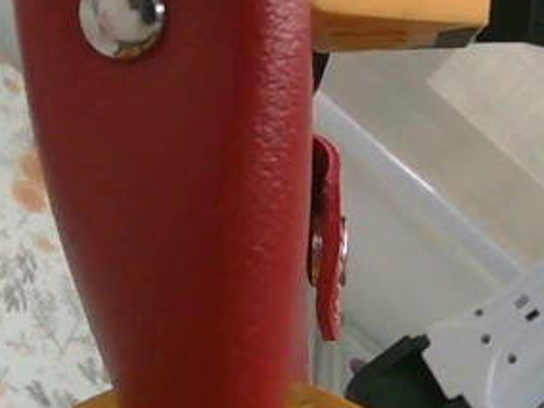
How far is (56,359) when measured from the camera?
1.523 feet

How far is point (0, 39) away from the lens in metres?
0.78

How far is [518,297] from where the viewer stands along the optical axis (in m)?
0.46

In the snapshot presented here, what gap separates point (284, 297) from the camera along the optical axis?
0.201ft

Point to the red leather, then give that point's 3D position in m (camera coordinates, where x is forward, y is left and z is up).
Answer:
[175, 207], at (0.056, 0.007, 0.000)

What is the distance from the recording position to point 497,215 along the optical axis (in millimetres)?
816

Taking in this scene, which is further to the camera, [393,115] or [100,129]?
[393,115]

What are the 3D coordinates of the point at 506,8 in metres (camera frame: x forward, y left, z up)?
(0.147, -0.045, 0.038)

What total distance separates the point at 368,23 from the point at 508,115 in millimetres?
730

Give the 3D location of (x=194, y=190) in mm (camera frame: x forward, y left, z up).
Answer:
(56, 6, 1)

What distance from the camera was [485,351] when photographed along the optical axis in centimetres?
45.3

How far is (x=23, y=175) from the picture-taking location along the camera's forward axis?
0.58 metres

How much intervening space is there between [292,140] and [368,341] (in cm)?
82.0

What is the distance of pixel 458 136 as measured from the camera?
79.0 cm

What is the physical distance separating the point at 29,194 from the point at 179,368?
542mm

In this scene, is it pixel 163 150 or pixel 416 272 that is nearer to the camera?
pixel 163 150

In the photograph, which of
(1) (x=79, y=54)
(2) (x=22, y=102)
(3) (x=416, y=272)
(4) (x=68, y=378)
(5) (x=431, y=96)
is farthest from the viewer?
(3) (x=416, y=272)
